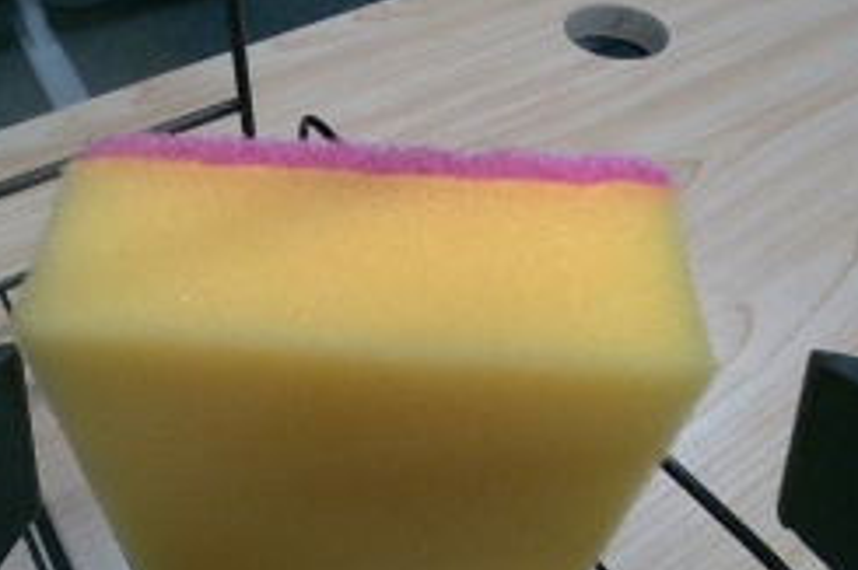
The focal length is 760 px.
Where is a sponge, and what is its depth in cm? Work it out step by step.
Pixel: (369, 351)
Endpoints: (47, 396), (680, 426)
Apparent size = √((680 − 47)² + (426 − 396)²) = 634 px
Real size ≈ 6.5 cm
Distance = focal length × real size / apparent size = 760 × 6.5 / 634 = 7.8 cm
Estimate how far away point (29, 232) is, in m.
0.289
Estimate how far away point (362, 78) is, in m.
0.345
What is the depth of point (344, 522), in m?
0.097
